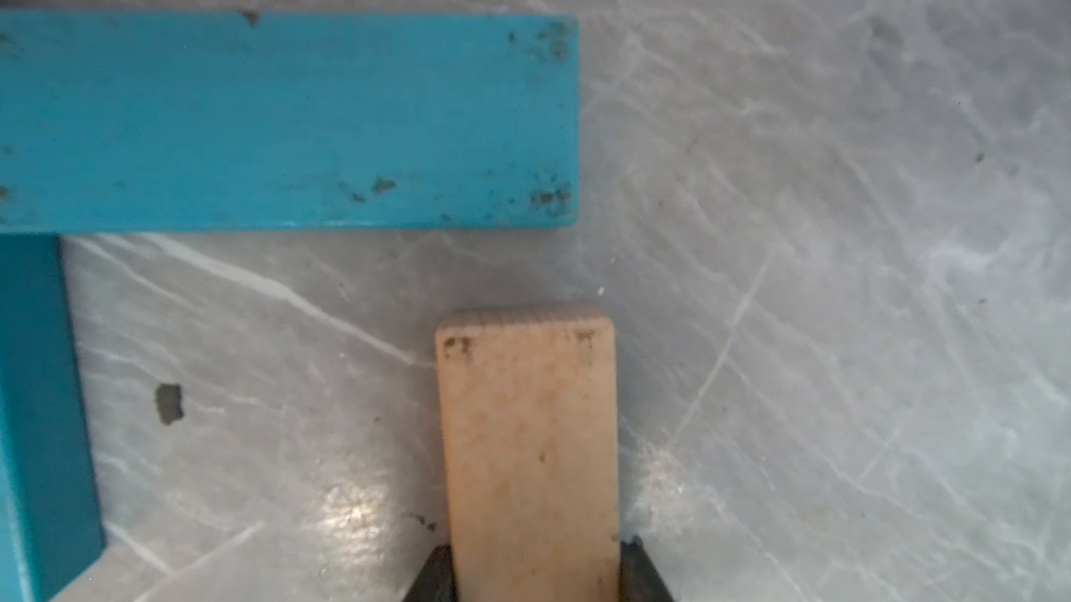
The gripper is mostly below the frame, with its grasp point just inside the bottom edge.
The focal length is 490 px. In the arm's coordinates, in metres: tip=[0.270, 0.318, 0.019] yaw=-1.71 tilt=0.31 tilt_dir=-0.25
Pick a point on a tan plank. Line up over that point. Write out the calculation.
Tan plank: pixel (527, 366)
Where the gripper would land: (542, 574)
Offset right in the image ≈ -0.003 m
Offset up in the image ≈ 0.041 m
Image right, in the arm's axes = (cos(yaw), sin(yaw)) = (cos(-1.71), sin(-1.71)) = (-0.139, -0.990)
Image up, in the arm's axes = (-sin(yaw), cos(yaw)) = (0.990, -0.139)
Move = offset right · image right + offset up · image up = -0.003 · (-0.139, -0.990) + 0.041 · (0.990, -0.139) = (0.041, -0.003) m
Target = tip + move = (0.270, 0.318) + (0.041, -0.003) = (0.311, 0.315) m
Distance to move = √(0.041² + (-0.003)²) = 0.041 m
Lined up to begin with (within 0.02 m)? 0.041 ≥ 0.02, so no
